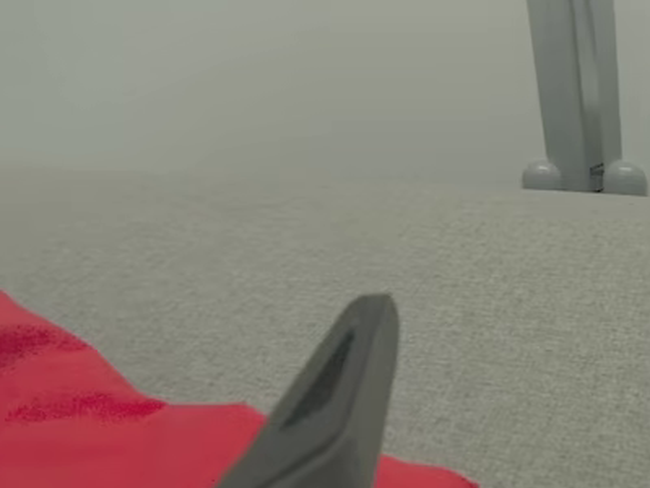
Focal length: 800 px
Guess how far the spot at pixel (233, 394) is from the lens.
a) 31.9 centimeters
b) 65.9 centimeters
a) 31.9 centimeters
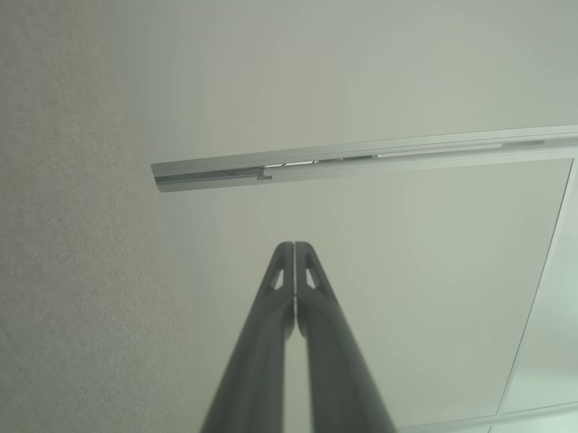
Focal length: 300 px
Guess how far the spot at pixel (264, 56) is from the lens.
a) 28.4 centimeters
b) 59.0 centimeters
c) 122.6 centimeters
b) 59.0 centimeters
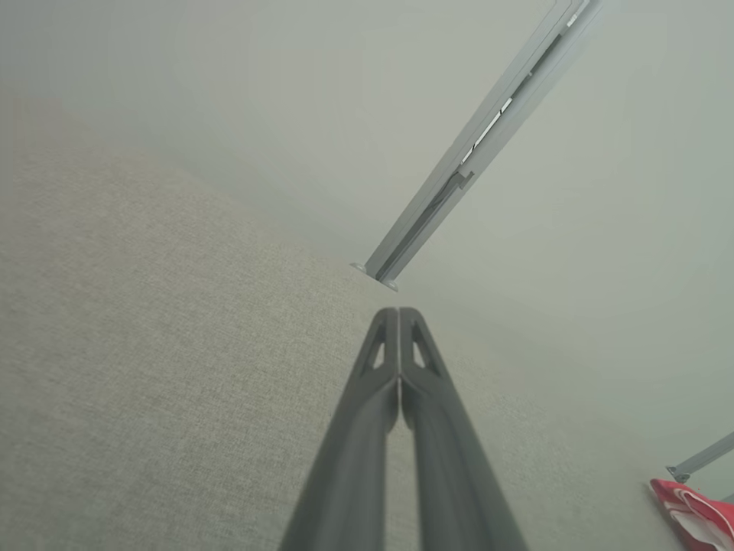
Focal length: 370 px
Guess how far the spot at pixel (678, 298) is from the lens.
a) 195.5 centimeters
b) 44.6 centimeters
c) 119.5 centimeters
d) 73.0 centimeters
d) 73.0 centimeters
